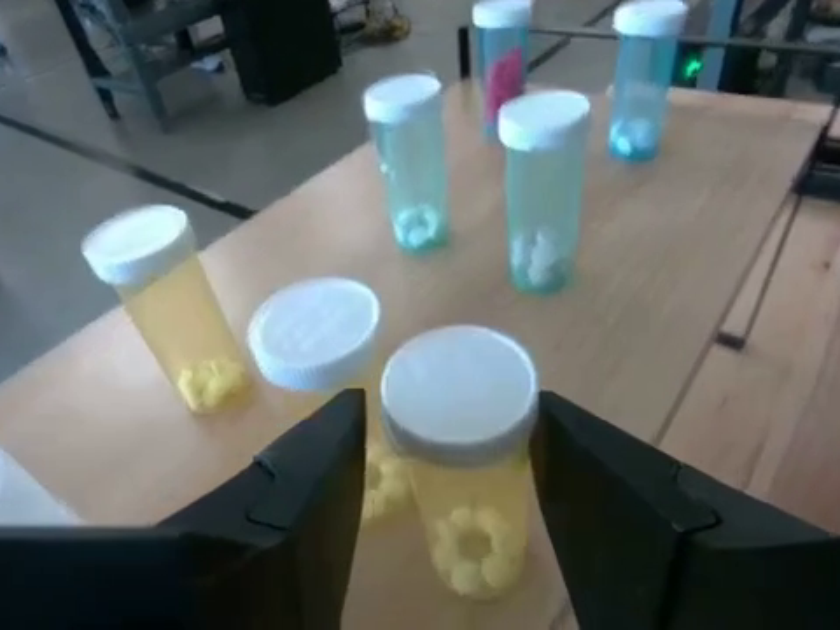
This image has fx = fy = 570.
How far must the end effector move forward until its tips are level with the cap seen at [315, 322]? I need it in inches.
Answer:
0.3 in.
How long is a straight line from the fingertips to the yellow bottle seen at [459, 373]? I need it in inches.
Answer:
0.7 in.
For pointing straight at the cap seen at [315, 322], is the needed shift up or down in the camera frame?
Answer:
Up.
